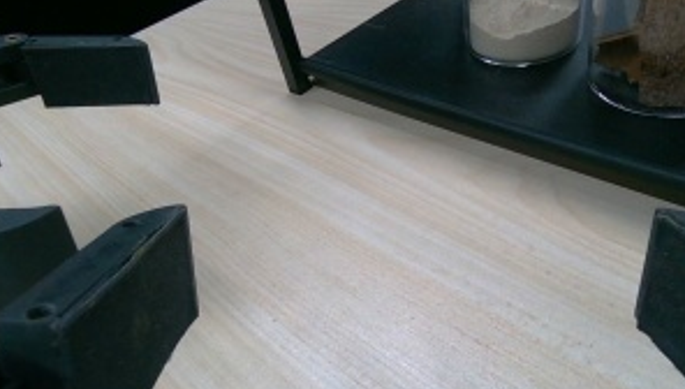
- Looking at this photo, what's the depth of the spot at pixel [221, 119]? Give it in millimeters. Just the number.
= 289
- Looking at this photo, what's the depth of the spot at pixel [45, 186]? Give it in millimeters. Just the number.
= 275
- Looking at this photo, what's the depth of the spot at pixel [59, 253]? Give it in millimeters. Just the number.
= 102
- Looking at this photo, what's the depth of the spot at pixel [642, 223]? Give it in millimeters. Just the number.
= 171
- Looking at this photo, what's the depth of the spot at pixel [207, 5]? Give it in millimeters. Just the number.
= 444
